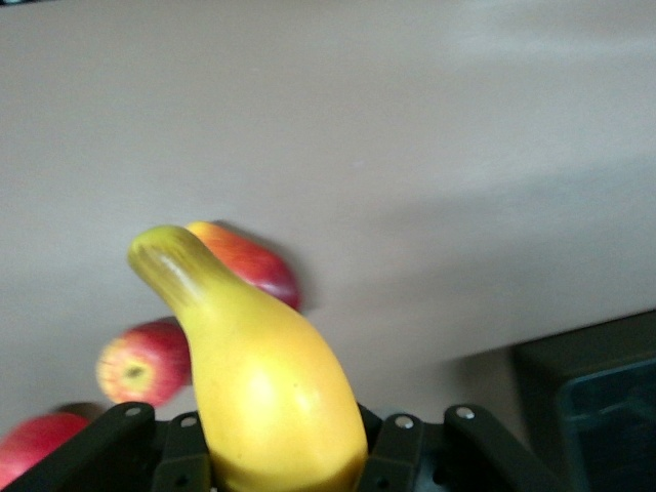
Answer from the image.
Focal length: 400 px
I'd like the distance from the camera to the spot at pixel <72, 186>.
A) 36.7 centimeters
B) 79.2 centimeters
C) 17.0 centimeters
A)
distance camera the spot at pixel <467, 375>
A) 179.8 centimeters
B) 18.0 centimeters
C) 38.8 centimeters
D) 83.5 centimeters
C)
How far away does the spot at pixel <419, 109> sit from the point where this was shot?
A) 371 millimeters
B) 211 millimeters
A)
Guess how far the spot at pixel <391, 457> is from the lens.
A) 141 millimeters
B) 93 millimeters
B)
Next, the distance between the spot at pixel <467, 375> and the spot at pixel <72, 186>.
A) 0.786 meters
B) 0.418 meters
B)
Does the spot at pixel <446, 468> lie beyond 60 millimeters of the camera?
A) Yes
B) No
A)
